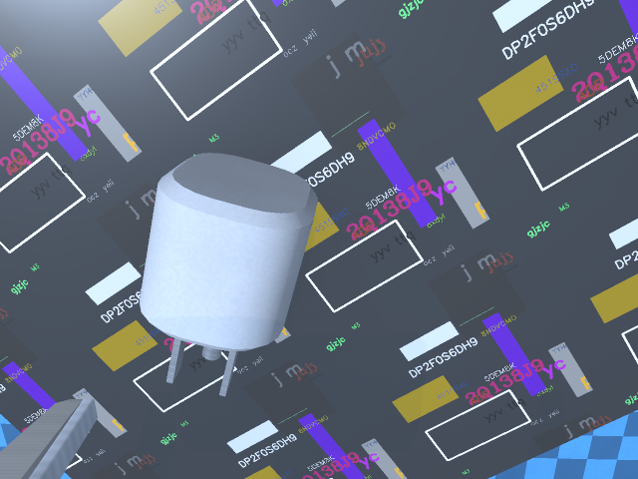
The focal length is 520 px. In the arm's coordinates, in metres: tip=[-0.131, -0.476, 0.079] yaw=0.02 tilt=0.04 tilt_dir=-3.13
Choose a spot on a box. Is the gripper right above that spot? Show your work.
Box: at (437, 256)
Where the gripper would land: (375, 285)
Error right in the image: about 0.016 m
Error up in the image: about 0.010 m
Image right, in the arm's axes = (cos(yaw), sin(yaw)) = (cos(0.02), sin(0.02)) = (1.000, 0.020)
Image up, in the arm's axes = (-sin(yaw), cos(yaw)) = (-0.020, 1.000)
Move = error right * image right + error up * image up = 0.016 * (1.000, 0.020) + 0.010 * (-0.020, 1.000) = (0.016, 0.010) m
Target = tip + move = (-0.131, -0.476) + (0.016, 0.010) = (-0.115, -0.466) m
Distance to move = sqrt(0.016^2 + 0.010^2) = 0.019 m
Lined up (within 0.02 m)? 0.019 < 0.02, so yes
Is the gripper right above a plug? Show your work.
Plug: at (224, 254)
Where the gripper would land: (375, 285)
Error right in the image: about -0.030 m
Error up in the image: about 0.026 m
Image right, in the arm's axes = (cos(yaw), sin(yaw)) = (cos(0.02), sin(0.02)) = (1.000, 0.020)
Image up, in the arm's axes = (-sin(yaw), cos(yaw)) = (-0.020, 1.000)
Move = error right * image right + error up * image up = -0.030 * (1.000, 0.020) + 0.026 * (-0.020, 1.000) = (-0.031, 0.025) m
Target = tip + move = (-0.131, -0.476) + (-0.031, 0.025) = (-0.162, -0.451) m
Distance to move = sqrt((-0.031)^2 + 0.025^2) = 0.040 m
Lined up (within 0.02 m)? 0.040 >= 0.02, so no
